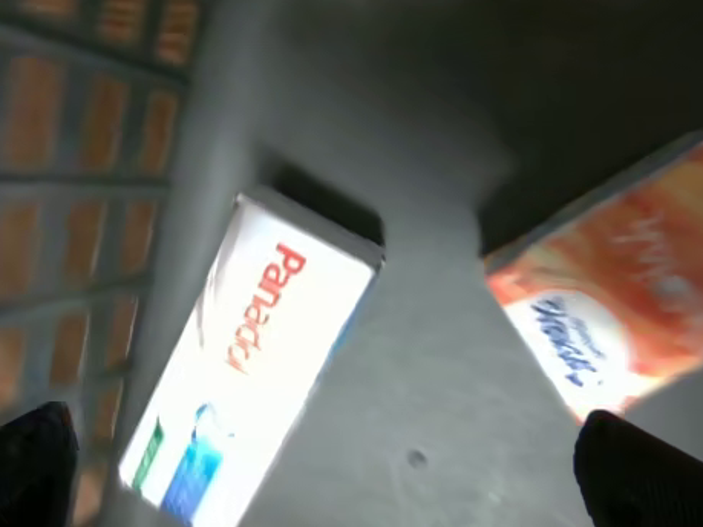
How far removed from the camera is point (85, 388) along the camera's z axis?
172 mm

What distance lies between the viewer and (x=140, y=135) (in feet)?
0.519

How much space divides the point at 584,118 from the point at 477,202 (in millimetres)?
40

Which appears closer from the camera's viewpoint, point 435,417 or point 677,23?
point 677,23

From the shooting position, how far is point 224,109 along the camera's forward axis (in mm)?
176

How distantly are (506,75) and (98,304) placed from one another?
0.152 meters

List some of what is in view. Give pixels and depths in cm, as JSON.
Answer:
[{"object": "orange-and-white packet", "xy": [653, 276], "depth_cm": 13.1}, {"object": "white Panadol box", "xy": [251, 369], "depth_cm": 16.9}]

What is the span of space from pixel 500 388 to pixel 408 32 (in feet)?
0.398

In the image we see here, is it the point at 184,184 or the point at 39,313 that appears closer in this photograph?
the point at 39,313

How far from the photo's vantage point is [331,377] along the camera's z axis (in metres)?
0.186

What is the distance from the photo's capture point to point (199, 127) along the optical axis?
178 mm

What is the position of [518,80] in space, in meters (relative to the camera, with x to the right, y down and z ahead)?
(0.051, -0.057, 0.155)

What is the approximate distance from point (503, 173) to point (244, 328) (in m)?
0.099

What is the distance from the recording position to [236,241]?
16.6 centimetres

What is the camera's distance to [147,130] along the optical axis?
161 millimetres

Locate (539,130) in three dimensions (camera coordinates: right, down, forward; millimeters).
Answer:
(58, -41, 156)

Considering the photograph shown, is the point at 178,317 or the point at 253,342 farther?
the point at 178,317

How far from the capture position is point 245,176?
7.04 inches
